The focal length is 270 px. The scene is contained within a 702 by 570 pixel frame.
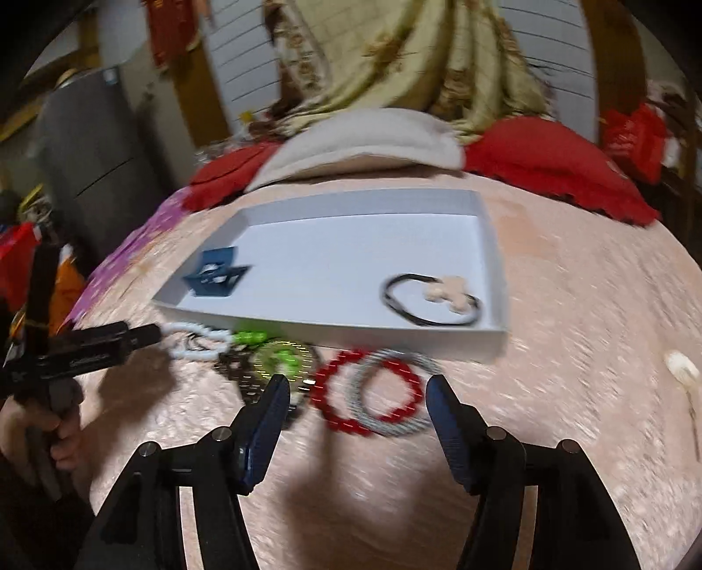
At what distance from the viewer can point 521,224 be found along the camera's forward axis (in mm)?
258

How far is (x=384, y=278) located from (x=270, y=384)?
155 millimetres

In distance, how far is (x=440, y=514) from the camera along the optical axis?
10.2 centimetres

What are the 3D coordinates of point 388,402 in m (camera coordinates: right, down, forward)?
(0.021, 0.054, 0.155)

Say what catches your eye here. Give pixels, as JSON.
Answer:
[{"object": "silver bracelet", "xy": [394, 396]}, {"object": "red bracelet", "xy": [332, 386]}]

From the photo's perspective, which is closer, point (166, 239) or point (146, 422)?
point (146, 422)

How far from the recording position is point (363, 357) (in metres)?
0.17

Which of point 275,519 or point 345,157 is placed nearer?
point 275,519

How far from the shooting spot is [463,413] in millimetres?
84

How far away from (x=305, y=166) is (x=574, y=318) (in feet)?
1.57

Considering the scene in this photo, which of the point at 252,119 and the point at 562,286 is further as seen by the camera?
the point at 252,119

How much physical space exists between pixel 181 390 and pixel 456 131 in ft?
2.50

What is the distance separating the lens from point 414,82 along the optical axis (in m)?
0.61

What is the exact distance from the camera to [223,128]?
43.65 inches

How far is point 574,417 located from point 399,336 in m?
0.12

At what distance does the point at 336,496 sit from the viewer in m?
0.12

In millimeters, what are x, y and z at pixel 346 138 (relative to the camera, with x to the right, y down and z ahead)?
(-12, -306, 407)

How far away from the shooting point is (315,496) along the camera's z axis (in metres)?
0.12
